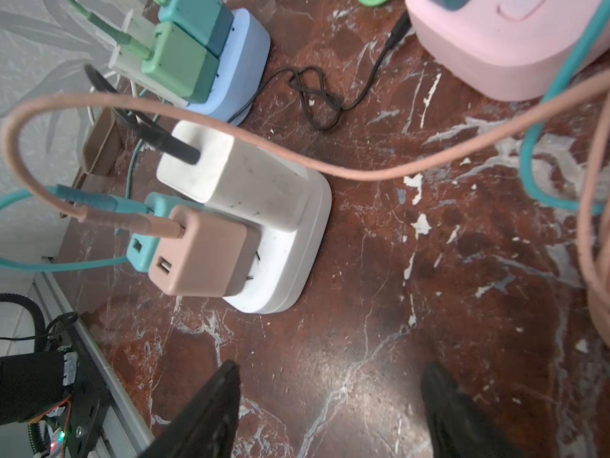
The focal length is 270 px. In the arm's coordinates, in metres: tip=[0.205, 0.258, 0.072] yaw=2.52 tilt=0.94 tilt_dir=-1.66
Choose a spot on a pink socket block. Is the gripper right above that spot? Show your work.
Pink socket block: at (503, 41)
Going straight down, the gripper lands at: (391, 350)
Error right in the image ≈ 0.072 m
Error up in the image ≈ 0.121 m
Image right, in the arm's axes = (cos(yaw), sin(yaw)) = (cos(2.52), sin(2.52)) = (-0.813, 0.582)
Image up, in the arm's axes = (-sin(yaw), cos(yaw)) = (-0.582, -0.813)
Move = error right × image right + error up × image up = 0.072 × (-0.813, 0.582) + 0.121 × (-0.582, -0.813) = (-0.129, -0.056) m
Goal = tip + move = (0.205, 0.258) + (-0.129, -0.056) = (0.076, 0.202) m
Length of the move = √((-0.129)² + (-0.056)²) = 0.141 m
Lined up (within 0.02 m)? 0.141 ≥ 0.02, so no
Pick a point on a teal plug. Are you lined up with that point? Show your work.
Teal plug: at (144, 244)
Going straight down, the gripper lands at: (391, 350)
Error right in the image ≈ -0.106 m
Error up in the image ≈ 0.051 m
Image right, in the arm's axes = (cos(yaw), sin(yaw)) = (cos(2.52), sin(2.52)) = (-0.813, 0.582)
Image up, in the arm's axes = (-sin(yaw), cos(yaw)) = (-0.582, -0.813)
Move = error right × image right + error up × image up = -0.106 × (-0.813, 0.582) + 0.051 × (-0.582, -0.813) = (0.056, -0.103) m
Goal = tip + move = (0.205, 0.258) + (0.056, -0.103) = (0.261, 0.155) m
Length of the move = √(0.056² + (-0.103)²) = 0.117 m
Lined up (within 0.02 m)? 0.117 ≥ 0.02, so no
